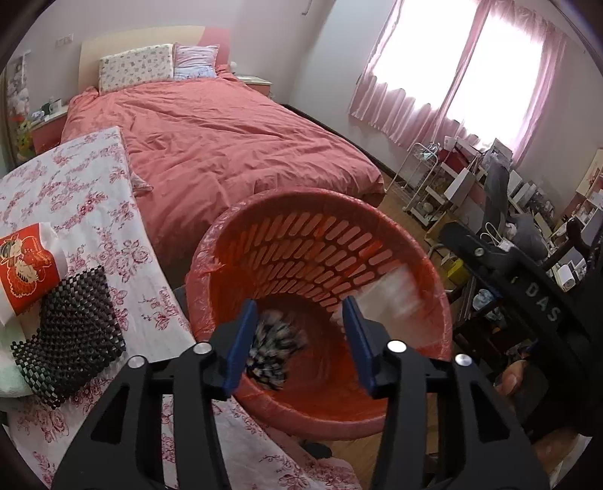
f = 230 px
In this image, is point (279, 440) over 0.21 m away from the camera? No.
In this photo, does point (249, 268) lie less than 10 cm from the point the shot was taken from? No.
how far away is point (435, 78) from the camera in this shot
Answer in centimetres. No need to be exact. 144
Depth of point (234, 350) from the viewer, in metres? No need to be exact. 0.08
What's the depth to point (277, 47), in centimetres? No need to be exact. 201
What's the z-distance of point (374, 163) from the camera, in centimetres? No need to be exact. 235
